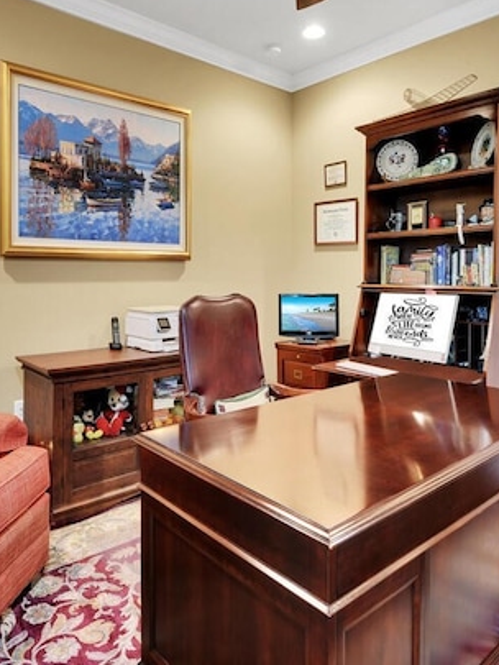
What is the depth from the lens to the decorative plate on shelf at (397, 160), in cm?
320.9
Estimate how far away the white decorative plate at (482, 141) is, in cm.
282.5
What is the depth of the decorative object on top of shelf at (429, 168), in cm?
296.7
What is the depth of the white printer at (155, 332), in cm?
291.2
